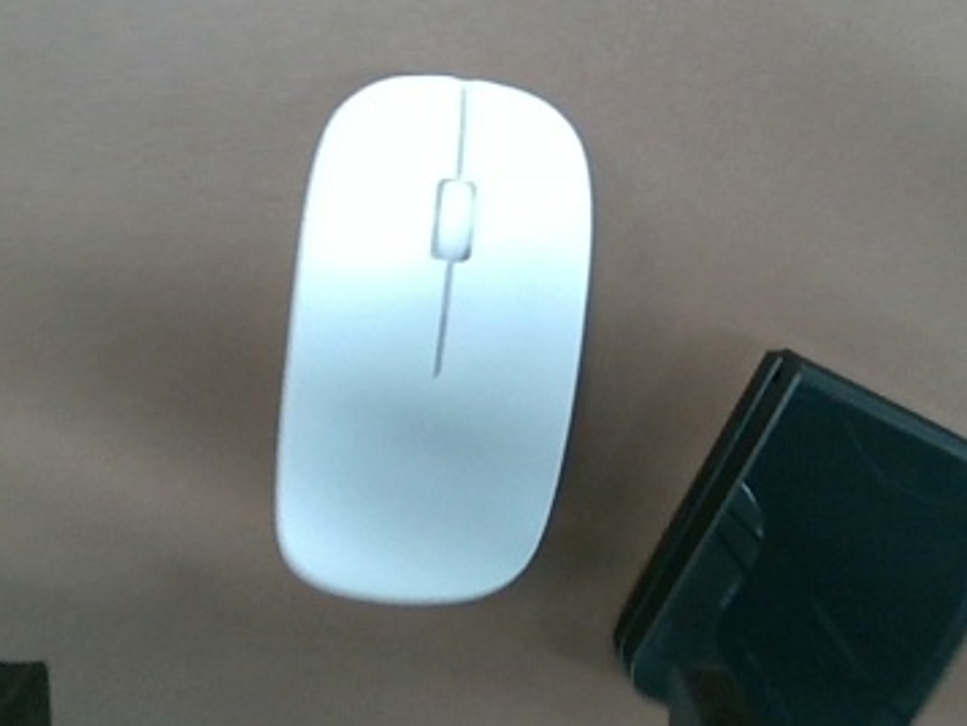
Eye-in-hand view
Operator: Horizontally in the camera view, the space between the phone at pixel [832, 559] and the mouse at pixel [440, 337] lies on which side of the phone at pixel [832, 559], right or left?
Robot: left
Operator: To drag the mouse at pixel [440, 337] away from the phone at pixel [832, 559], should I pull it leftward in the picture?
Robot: yes
